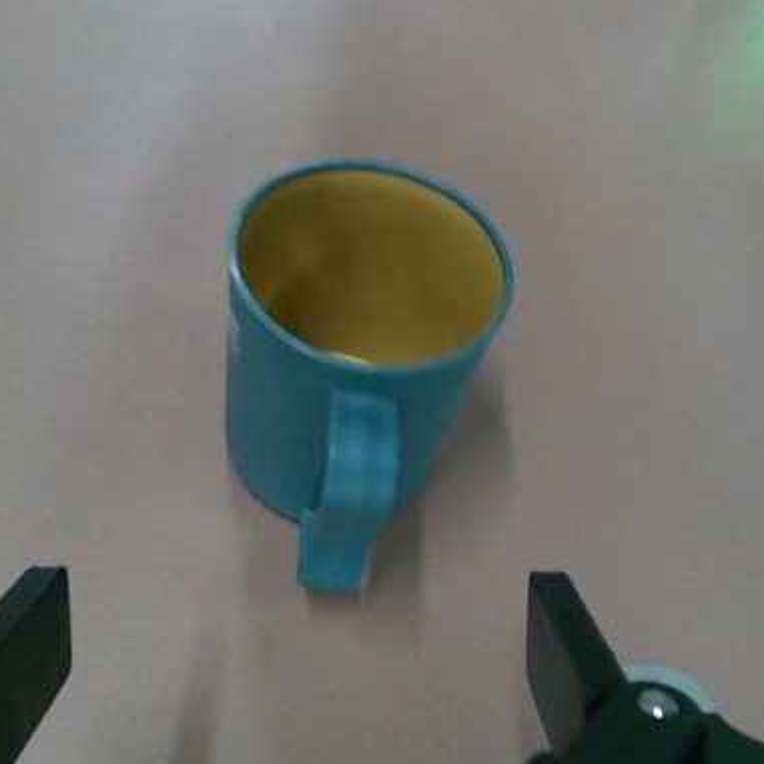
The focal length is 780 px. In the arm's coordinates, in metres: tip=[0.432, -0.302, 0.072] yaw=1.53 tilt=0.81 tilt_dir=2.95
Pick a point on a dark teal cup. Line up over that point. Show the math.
Dark teal cup: at (369, 273)
Spot straight below the gripper: (275, 688)
Offset right in the image ≈ 0.022 m
Offset up in the image ≈ 0.116 m
Image right, in the arm's axes = (cos(yaw), sin(yaw)) = (cos(1.53), sin(1.53)) = (0.041, 0.999)
Image up, in the arm's axes = (-sin(yaw), cos(yaw)) = (-0.999, 0.041)
Move = offset right * image right + offset up * image up = 0.022 * (0.041, 0.999) + 0.116 * (-0.999, 0.041) = (-0.115, 0.027) m
New position = tip + move = (0.432, -0.302) + (-0.115, 0.027) = (0.317, -0.275) m
Length of the move = sqrt((-0.115)^2 + 0.027^2) = 0.118 m
Lined up before moving (within 0.02 m)? 0.118 >= 0.02, so no
